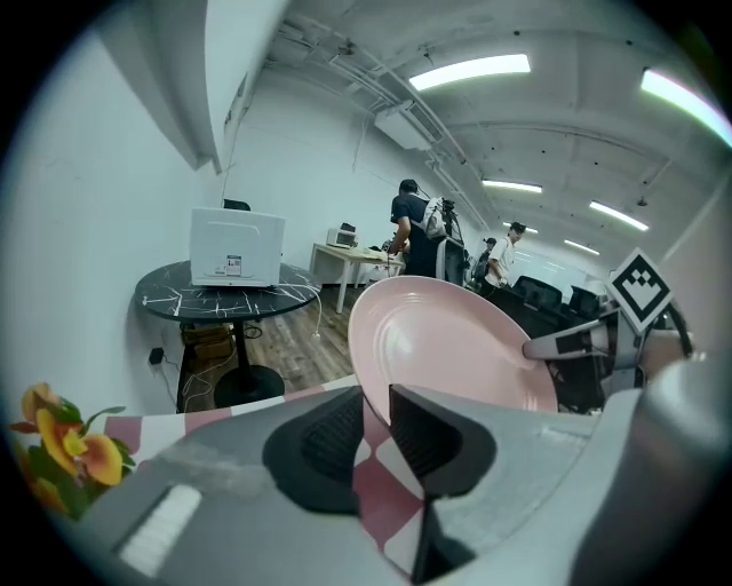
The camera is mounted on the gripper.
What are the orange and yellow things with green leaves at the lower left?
Flowers
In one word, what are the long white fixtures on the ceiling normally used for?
Lighting
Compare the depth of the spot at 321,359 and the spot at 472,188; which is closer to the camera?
The spot at 321,359.
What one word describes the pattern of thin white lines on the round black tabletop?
Marbled
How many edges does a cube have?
Twelve edges
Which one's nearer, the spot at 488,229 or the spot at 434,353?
Looks like the spot at 434,353.
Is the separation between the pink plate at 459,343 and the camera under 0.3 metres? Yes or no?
Yes.
